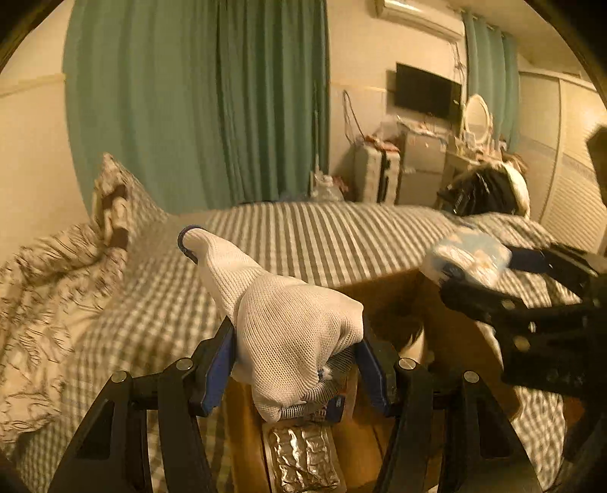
sensor-to-point at (440, 383) distance (centimetres): 6.3
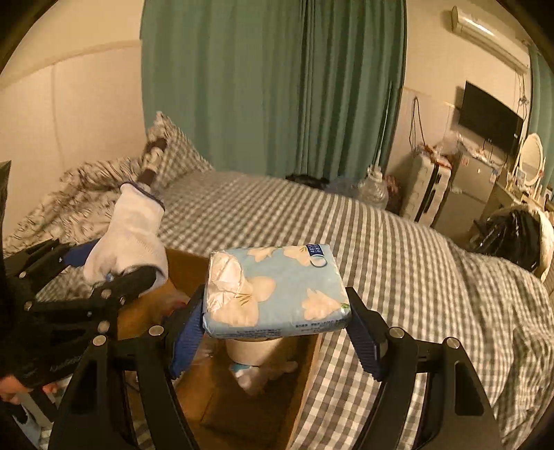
sensor-to-point at (224, 98) distance (centimetres): 96.2
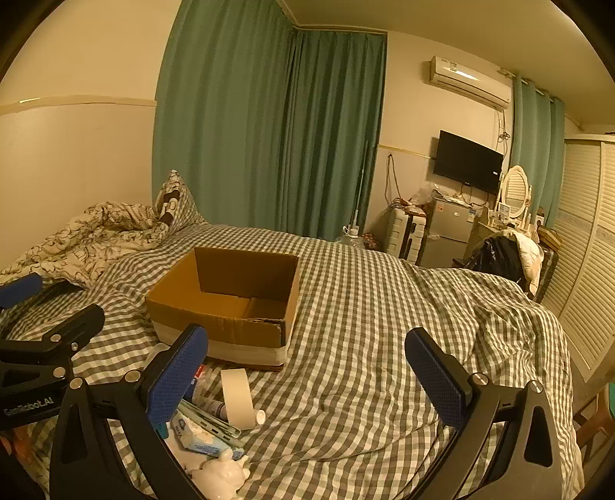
sensor-to-point at (451, 275) distance (centimetres): 64.5
